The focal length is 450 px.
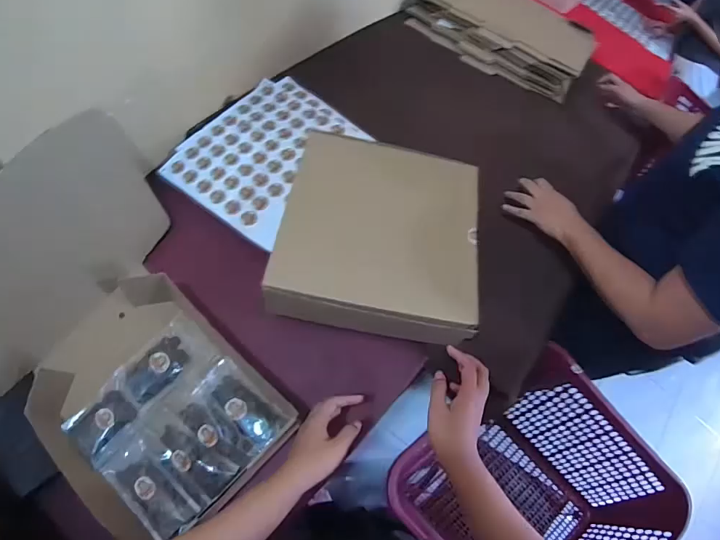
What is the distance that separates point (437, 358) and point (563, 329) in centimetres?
24.2

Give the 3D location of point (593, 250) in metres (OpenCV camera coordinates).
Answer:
(0.364, -0.024, 0.629)

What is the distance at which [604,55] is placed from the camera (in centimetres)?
117.1

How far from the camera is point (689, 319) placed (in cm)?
48.3

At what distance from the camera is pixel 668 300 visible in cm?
49.0

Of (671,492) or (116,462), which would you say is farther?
(671,492)

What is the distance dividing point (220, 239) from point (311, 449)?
0.423m

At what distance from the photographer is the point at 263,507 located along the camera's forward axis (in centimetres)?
41.8

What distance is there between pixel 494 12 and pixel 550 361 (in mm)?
919

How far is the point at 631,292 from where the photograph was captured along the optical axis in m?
0.525

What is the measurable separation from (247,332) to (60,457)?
401mm

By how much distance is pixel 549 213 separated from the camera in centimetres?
73.2

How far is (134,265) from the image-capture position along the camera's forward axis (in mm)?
744

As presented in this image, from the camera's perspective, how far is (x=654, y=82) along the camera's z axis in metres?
1.214

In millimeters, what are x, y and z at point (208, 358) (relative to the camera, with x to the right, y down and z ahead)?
(-243, 145, 681)

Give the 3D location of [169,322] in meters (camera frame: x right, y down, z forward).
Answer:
(-0.324, 0.094, 0.710)

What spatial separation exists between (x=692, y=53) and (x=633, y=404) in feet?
4.955

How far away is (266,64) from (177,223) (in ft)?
1.435

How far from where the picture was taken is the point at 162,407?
2.052 ft
